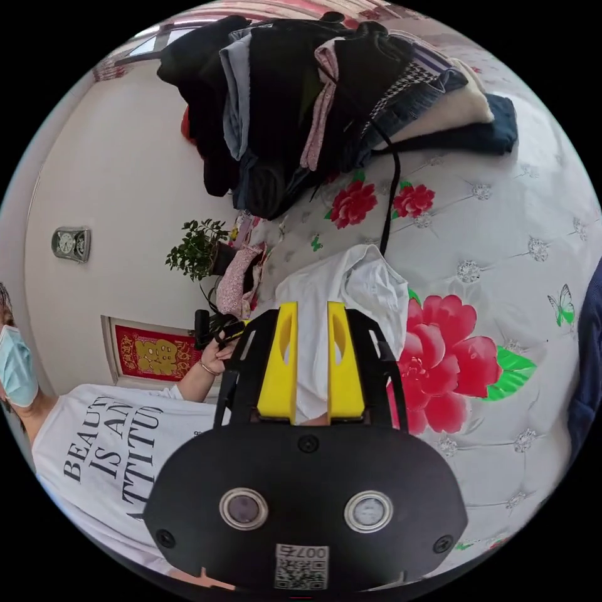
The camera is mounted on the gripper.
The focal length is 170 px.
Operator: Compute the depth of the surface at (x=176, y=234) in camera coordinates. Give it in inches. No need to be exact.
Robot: Close to 56 in.
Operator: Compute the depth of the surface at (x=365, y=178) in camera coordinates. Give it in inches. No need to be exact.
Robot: Close to 16 in.
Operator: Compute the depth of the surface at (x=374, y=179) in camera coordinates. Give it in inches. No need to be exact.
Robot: Close to 15 in.
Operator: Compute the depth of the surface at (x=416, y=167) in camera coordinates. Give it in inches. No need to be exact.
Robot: Close to 11 in.
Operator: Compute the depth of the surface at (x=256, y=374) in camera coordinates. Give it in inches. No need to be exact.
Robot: Close to 3 in.
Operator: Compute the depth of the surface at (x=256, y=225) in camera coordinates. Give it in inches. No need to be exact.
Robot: Close to 44 in.
